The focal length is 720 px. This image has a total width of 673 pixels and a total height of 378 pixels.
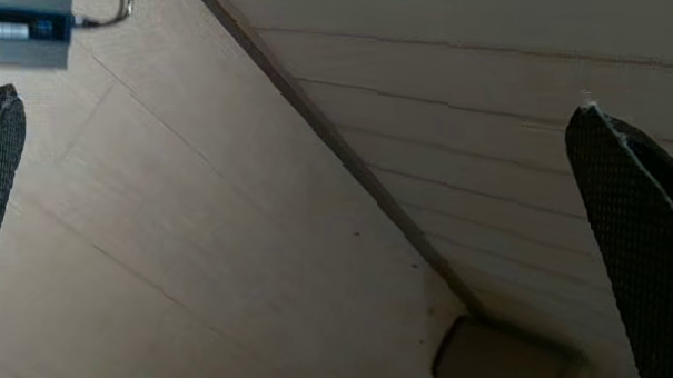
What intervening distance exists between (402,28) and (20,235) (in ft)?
1.817

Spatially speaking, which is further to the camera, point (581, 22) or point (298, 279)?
point (298, 279)

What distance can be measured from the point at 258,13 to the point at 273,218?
38.2cm

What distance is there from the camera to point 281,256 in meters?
1.251

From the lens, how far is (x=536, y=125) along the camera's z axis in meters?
0.864

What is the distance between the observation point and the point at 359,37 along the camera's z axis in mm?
887

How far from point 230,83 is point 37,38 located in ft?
1.080

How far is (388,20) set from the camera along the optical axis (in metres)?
0.825

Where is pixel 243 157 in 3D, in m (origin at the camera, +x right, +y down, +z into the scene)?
(-0.152, -0.053, 1.144)

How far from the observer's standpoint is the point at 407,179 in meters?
1.209

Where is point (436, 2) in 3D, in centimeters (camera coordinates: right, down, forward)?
(10.1, -19.4, 75.0)

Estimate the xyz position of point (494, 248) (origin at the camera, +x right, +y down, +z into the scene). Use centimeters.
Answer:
(26.4, 9.8, 128.3)

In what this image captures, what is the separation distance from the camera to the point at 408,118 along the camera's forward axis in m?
1.019

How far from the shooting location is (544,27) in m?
0.701

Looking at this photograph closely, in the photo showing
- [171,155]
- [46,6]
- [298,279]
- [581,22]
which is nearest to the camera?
[581,22]

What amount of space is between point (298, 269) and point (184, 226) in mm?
268

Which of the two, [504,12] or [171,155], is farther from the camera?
[171,155]

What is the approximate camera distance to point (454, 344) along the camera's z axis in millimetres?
1685

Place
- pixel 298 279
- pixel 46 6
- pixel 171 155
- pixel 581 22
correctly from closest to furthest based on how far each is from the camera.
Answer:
pixel 581 22
pixel 46 6
pixel 171 155
pixel 298 279

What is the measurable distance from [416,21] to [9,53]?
0.484m

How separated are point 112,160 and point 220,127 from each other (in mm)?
188

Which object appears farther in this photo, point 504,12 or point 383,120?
point 383,120

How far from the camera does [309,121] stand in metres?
1.212
